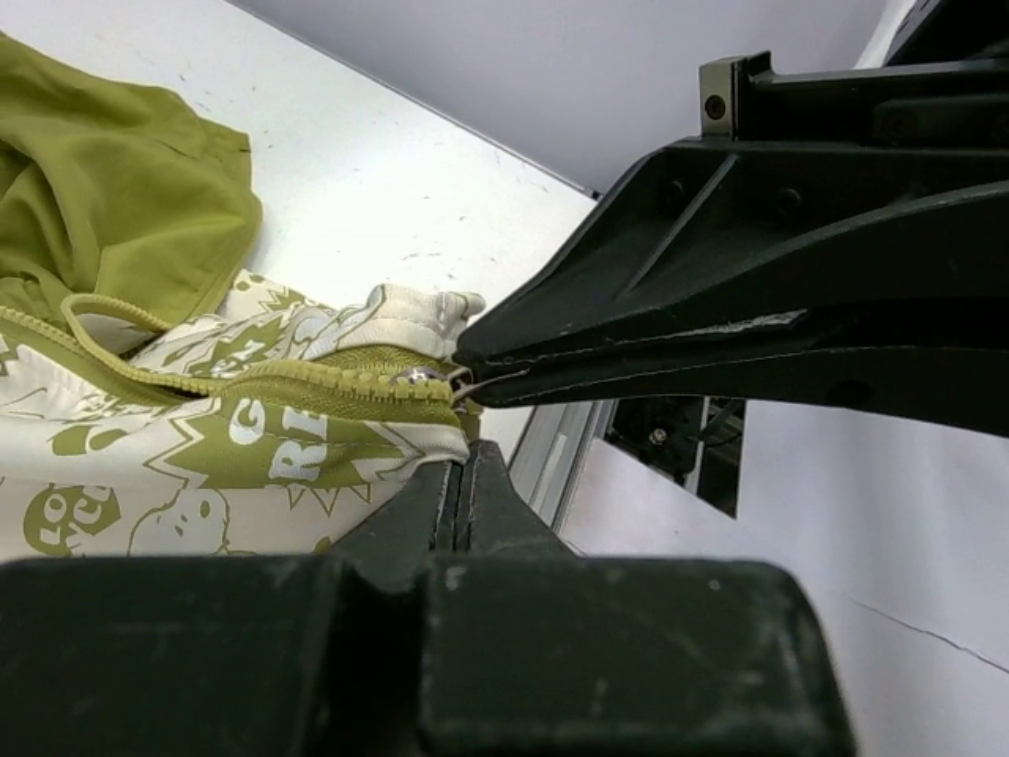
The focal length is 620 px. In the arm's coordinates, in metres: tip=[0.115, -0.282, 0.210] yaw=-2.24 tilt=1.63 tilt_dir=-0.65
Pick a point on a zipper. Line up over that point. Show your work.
Zipper: at (284, 387)
Where the gripper would land: (470, 454)
Error right in the image ≈ -0.045 m
Error up in the image ≈ -0.001 m
Image right, in the arm's axes = (cos(yaw), sin(yaw)) = (cos(-2.24), sin(-2.24)) = (-0.620, -0.784)
Image up, in the arm's axes = (-sin(yaw), cos(yaw)) = (0.784, -0.620)
Move = error right · image right + error up · image up = -0.045 · (-0.620, -0.784) + (-0.001) · (0.784, -0.620) = (0.027, 0.036) m
Goal = tip + move = (0.115, -0.282) + (0.027, 0.036) = (0.142, -0.246) m
Length of the move = √(0.027² + 0.036²) = 0.045 m
Lined up already (within 0.02 m)? 0.045 ≥ 0.02, so no
